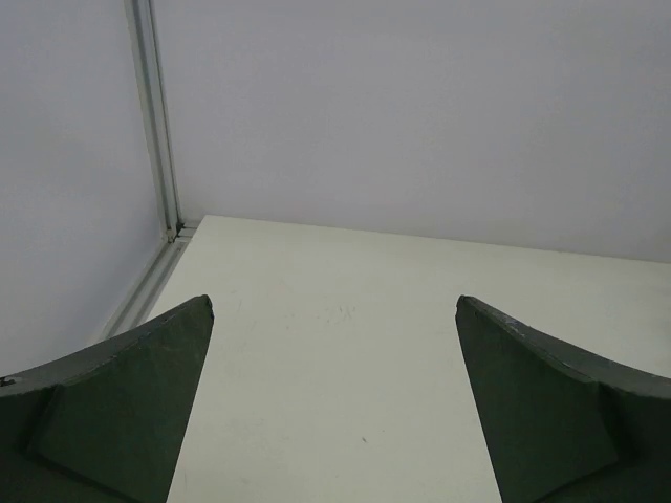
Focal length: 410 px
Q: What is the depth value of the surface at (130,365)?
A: 3.6 inches
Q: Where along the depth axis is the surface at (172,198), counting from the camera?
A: 29.2 inches
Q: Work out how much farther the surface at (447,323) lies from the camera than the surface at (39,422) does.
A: 21.1 inches
